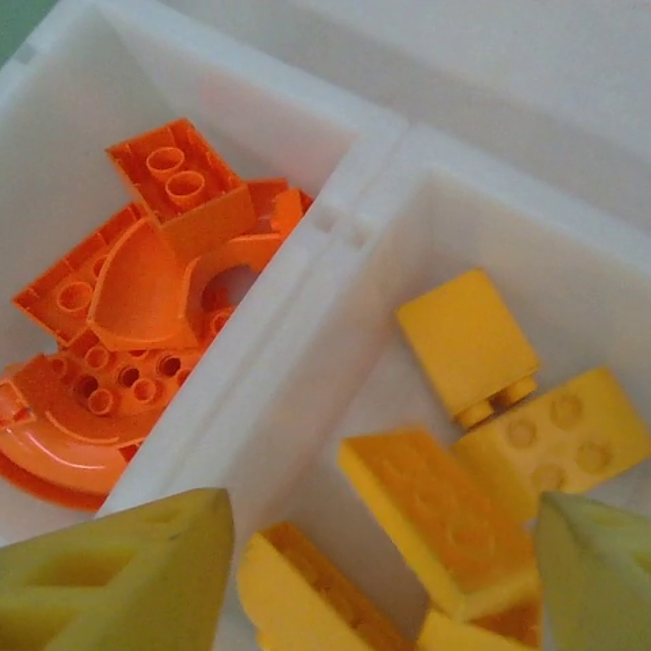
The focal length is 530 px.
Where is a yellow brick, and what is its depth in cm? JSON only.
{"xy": [464, 548], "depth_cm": 14.2}
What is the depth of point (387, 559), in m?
0.182
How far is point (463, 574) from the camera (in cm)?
13.5
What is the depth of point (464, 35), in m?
0.237
